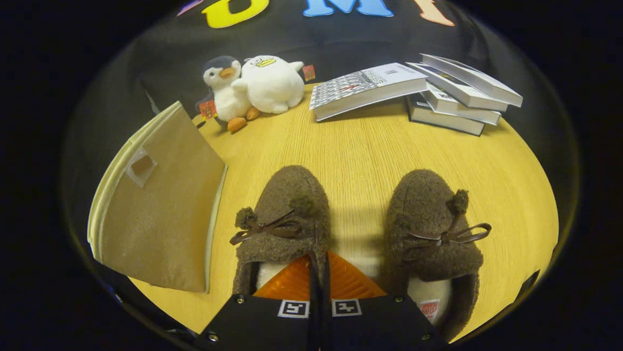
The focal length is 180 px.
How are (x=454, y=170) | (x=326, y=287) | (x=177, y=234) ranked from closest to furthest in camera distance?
(x=326, y=287) → (x=177, y=234) → (x=454, y=170)

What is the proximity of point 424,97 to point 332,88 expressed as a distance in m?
0.20

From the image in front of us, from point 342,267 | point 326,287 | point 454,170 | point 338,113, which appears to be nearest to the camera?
point 326,287

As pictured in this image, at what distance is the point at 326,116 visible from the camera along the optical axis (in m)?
0.33

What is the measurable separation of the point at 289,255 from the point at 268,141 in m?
0.28

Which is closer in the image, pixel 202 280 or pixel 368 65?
pixel 202 280

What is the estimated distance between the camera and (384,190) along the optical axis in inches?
8.57

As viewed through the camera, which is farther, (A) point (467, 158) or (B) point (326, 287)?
(A) point (467, 158)

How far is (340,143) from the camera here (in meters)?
0.29

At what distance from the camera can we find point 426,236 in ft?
0.34

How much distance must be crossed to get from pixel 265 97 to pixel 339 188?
0.30 meters

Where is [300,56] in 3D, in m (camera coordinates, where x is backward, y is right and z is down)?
(-0.542, -0.050, -0.541)

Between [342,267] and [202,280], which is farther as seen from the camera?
[202,280]

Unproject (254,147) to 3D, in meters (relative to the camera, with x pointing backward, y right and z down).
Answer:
(-0.345, -0.116, -0.066)

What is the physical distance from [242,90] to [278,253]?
405 mm

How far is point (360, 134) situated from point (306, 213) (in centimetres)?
20.9

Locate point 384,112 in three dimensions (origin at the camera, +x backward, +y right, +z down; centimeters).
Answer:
(-31.9, 14.6, -14.9)

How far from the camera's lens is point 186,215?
0.601ft

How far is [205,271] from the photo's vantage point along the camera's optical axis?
17.9 cm

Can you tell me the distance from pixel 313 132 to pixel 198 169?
21.6 cm

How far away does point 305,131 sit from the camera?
33.5 cm

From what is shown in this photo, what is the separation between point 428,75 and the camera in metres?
0.27

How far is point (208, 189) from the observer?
246 millimetres
